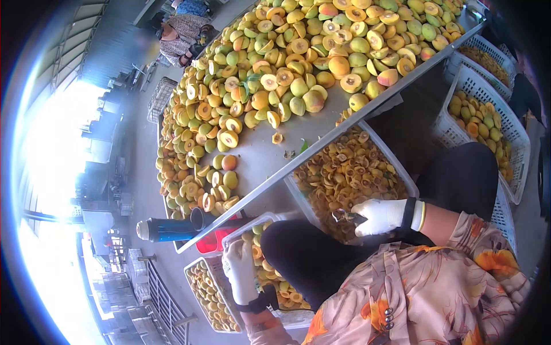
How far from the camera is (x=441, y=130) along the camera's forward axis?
1.545 feet

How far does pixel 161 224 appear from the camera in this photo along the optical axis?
1.788 ft

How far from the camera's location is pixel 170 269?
1679 millimetres

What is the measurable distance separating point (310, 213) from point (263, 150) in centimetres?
27.4

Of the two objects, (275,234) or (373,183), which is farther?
(373,183)

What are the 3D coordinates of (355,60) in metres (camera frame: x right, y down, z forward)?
(0.205, -0.334, 0.389)

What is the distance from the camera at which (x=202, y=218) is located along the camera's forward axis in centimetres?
61.4

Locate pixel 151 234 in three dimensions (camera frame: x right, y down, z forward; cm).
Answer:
(-49.9, 21.3, 50.7)

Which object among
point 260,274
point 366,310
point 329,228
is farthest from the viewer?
point 260,274

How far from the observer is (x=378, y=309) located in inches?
6.81

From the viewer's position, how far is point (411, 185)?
434mm

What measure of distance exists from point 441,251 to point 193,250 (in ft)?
5.591

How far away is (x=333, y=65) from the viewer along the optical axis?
15.98 inches

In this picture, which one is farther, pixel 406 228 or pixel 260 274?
pixel 260 274

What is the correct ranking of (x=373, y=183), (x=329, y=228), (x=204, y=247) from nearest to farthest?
1. (x=373, y=183)
2. (x=329, y=228)
3. (x=204, y=247)

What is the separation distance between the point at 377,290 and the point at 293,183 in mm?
519

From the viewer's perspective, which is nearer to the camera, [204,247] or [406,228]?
[406,228]

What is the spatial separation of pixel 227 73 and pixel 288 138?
36.0 centimetres

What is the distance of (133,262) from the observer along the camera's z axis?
2081mm

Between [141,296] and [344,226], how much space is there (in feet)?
12.817

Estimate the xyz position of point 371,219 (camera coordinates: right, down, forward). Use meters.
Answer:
(0.180, 0.085, 0.323)

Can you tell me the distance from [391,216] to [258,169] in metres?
0.424

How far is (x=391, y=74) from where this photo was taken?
12.35 inches
